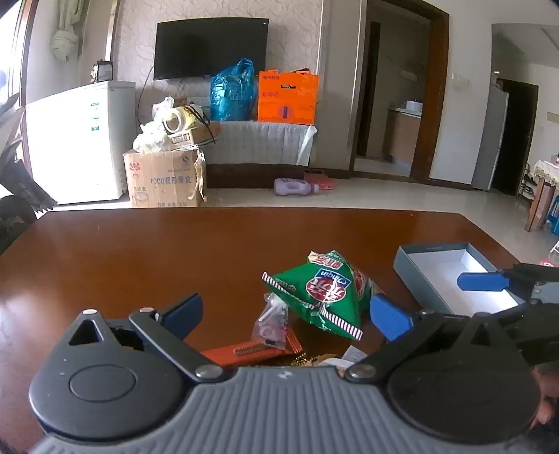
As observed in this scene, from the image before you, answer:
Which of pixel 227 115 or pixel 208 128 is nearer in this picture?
pixel 208 128

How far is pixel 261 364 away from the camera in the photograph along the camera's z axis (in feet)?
0.762

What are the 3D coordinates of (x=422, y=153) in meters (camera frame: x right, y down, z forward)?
(1.609, -0.911, 2.606)

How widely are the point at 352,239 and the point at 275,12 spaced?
7.253ft

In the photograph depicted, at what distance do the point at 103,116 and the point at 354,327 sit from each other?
1.856 metres

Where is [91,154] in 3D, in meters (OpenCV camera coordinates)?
(-1.354, -0.545, 1.383)

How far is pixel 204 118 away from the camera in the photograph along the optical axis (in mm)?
1466

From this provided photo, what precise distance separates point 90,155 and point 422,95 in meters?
4.354

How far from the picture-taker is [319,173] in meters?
2.278

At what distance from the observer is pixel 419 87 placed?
3.202 metres

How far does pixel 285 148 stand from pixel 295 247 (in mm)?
1531

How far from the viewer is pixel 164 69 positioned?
167.6 centimetres

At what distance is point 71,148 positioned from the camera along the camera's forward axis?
131.9 cm

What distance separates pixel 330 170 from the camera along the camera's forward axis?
237.6cm

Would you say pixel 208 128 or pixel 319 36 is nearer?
pixel 208 128

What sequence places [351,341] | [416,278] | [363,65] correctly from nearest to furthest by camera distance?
[351,341] < [416,278] < [363,65]

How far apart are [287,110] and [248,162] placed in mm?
472

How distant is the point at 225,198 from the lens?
5.737 feet

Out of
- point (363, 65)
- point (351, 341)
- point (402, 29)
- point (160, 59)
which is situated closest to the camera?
point (351, 341)

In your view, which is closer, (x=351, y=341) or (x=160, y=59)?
(x=351, y=341)

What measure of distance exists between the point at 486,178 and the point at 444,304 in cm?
389.6

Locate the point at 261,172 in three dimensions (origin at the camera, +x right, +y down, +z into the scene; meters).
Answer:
(-0.170, -0.445, 1.903)

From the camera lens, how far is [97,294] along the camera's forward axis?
0.277 meters
